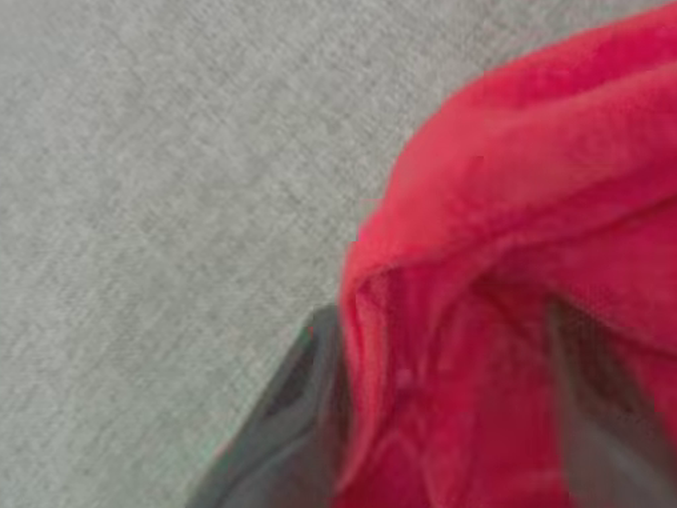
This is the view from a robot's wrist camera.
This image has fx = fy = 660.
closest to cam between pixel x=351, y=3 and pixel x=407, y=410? pixel x=407, y=410
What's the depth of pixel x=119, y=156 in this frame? around 5.9 inches
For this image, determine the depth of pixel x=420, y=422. around 3.9 inches
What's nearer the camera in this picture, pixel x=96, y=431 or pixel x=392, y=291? pixel x=392, y=291
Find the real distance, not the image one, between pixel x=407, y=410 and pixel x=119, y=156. around 3.4 inches
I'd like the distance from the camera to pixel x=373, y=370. around 3.7 inches
